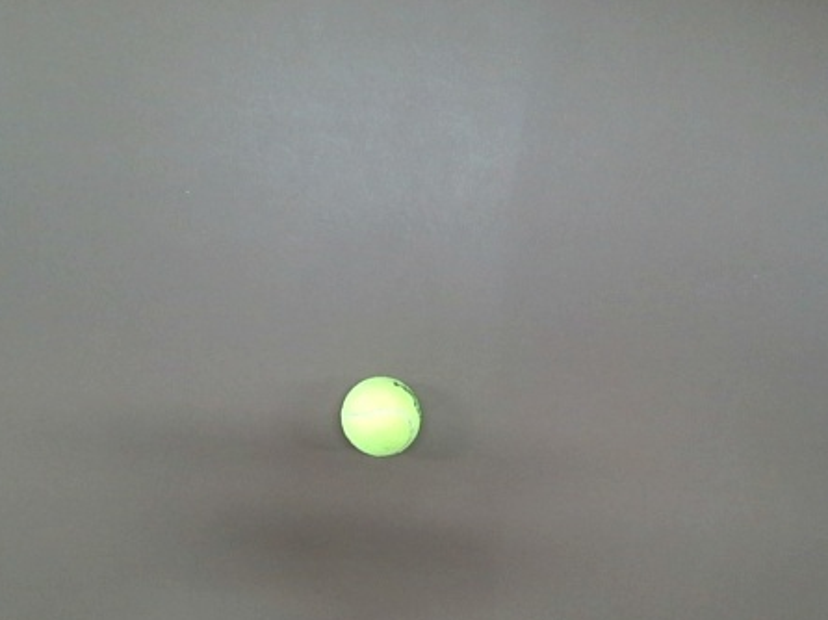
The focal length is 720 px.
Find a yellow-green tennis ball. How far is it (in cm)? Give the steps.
Location: (379, 411)
Endpoints: (342, 416), (420, 416)
Apparent size = 420 − 342 = 78 px
Real size ≈ 6.4 cm
Distance = focal length × real size / apparent size = 720 × 6.4 / 78 = 59.1 cm
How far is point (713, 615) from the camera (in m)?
0.676
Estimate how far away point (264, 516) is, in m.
0.643
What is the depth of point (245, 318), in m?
0.612
